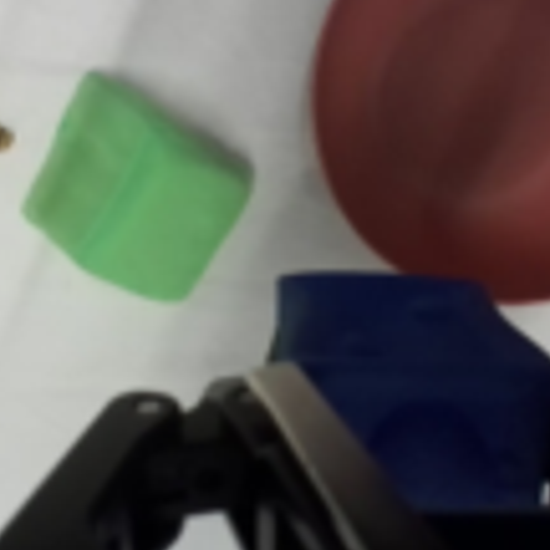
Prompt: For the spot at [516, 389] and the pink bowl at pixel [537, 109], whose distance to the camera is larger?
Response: pink bowl at pixel [537, 109]

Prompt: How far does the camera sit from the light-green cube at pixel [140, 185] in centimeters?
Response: 26.6

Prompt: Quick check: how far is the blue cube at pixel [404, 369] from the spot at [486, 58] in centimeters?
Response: 22.7

